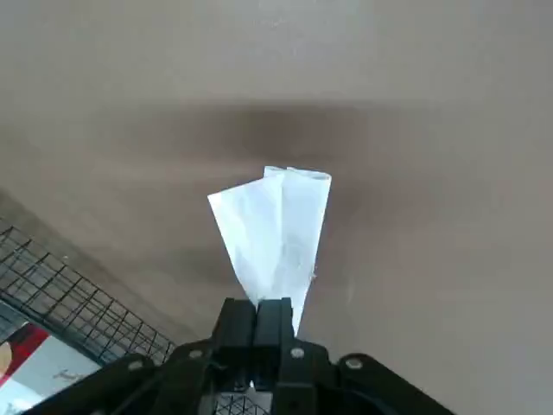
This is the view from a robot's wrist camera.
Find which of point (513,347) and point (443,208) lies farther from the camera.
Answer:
point (513,347)
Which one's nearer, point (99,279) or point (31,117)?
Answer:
point (31,117)
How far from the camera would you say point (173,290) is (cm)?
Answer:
about 24.3cm
